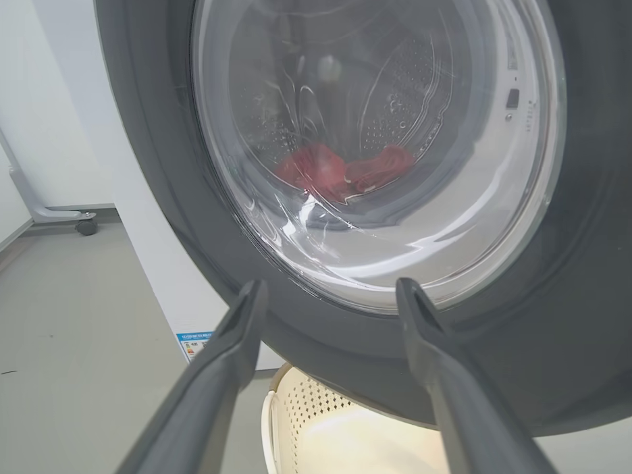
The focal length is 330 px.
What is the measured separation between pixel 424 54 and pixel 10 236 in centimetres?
114.3

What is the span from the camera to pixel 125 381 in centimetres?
57.9

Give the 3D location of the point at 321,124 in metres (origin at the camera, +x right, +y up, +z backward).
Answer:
(0.006, 0.142, -0.420)

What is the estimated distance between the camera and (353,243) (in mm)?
444

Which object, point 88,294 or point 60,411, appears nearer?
point 60,411

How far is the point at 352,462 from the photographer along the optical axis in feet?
1.457

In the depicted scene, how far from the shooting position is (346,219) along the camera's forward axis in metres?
0.424

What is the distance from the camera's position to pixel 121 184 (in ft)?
1.200

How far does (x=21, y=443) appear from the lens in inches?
19.47

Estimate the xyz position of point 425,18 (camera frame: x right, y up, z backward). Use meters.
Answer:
(0.112, 0.224, -0.330)

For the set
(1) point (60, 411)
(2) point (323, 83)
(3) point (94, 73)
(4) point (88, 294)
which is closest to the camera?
(3) point (94, 73)

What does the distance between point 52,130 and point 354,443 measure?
3.315ft

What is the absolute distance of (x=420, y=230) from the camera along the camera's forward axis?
43.4 centimetres

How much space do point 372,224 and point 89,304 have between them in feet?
2.230

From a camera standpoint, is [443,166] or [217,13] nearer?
[217,13]

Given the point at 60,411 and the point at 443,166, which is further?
the point at 60,411

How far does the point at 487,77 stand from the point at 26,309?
97.6 centimetres

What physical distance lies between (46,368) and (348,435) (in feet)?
1.830

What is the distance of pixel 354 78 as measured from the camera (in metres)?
0.385

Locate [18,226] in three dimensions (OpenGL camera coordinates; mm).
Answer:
(-850, 30, -945)

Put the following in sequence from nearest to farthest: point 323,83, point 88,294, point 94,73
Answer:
point 94,73
point 323,83
point 88,294

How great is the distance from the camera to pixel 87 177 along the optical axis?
36.84 inches

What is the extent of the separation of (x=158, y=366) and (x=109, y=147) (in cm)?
42.1
